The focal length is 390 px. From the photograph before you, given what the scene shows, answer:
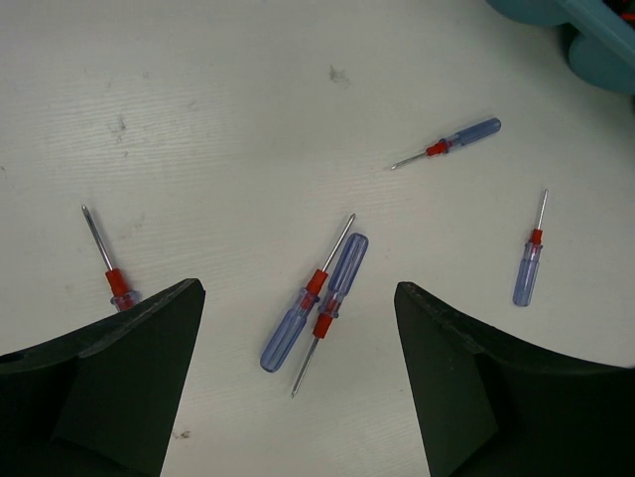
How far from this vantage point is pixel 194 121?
328mm

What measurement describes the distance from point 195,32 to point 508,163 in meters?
0.33

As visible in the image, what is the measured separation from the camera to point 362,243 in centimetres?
36.1

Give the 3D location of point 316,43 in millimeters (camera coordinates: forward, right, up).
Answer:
(348, 2, 182)

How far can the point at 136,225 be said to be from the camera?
32.3 cm

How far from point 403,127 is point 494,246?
0.522 feet

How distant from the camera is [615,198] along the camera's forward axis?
44.1cm

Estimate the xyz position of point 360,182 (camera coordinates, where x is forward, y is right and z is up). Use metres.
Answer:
(0.367, 0.045, 0.059)

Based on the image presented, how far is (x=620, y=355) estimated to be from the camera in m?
0.46

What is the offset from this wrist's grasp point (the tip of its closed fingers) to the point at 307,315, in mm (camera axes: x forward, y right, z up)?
(205, 0, -47)

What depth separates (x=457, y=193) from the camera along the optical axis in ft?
1.29

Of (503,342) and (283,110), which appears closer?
(503,342)

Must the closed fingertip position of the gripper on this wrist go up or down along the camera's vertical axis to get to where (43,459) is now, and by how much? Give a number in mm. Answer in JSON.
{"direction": "down", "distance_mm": 21}

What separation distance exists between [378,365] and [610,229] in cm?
31.6

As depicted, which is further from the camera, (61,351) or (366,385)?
(366,385)

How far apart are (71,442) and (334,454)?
360 mm

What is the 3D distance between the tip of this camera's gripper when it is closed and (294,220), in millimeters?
209

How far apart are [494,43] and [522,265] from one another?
0.764 ft

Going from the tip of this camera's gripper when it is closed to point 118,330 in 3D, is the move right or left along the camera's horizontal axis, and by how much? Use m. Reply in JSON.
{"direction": "left", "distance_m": 0.042}

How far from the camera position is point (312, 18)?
346 millimetres

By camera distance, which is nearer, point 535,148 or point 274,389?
point 274,389

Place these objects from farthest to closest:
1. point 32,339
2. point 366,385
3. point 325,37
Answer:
point 366,385 → point 325,37 → point 32,339

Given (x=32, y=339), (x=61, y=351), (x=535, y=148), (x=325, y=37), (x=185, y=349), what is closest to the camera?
(x=61, y=351)

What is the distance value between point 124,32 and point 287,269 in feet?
0.78

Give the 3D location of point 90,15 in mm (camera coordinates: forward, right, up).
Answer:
(305, -177, 182)

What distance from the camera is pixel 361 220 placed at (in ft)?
1.22

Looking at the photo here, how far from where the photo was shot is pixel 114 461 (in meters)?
0.09
